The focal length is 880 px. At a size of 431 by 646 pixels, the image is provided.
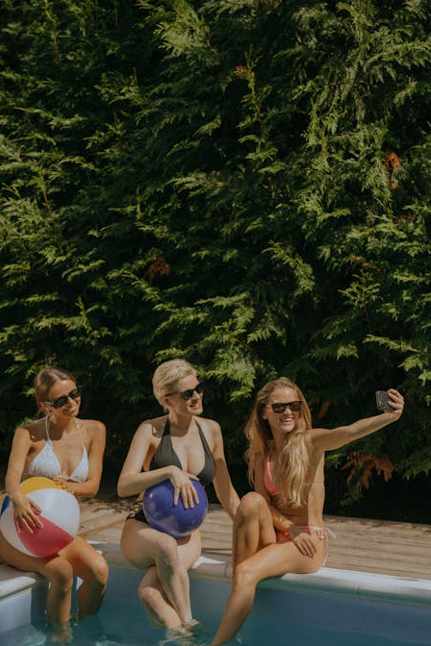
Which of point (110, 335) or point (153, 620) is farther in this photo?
point (110, 335)

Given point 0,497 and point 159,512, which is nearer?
point 159,512

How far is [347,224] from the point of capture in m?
7.04

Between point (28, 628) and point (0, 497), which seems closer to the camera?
point (28, 628)

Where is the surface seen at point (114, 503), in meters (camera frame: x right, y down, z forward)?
(-0.84, 1.50, 7.34)

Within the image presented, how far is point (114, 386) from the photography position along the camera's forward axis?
26.3 ft

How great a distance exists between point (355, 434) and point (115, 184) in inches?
172

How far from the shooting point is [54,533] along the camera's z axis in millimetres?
4778

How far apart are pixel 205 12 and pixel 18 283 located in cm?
301

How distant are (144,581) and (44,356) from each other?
381cm

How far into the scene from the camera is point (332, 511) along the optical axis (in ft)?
24.8

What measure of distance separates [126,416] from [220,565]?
3.36m

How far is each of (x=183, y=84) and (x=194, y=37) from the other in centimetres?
41

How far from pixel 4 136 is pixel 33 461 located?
4.75 m

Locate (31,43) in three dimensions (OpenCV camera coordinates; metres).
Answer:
(-1.92, -2.92, 9.16)

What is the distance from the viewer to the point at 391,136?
23.3 feet

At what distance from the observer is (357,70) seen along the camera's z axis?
23.1ft

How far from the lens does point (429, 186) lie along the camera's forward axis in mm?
6833

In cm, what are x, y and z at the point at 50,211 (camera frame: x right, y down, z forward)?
(-157, -106, 836)

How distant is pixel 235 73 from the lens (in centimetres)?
732

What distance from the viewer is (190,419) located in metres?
5.10
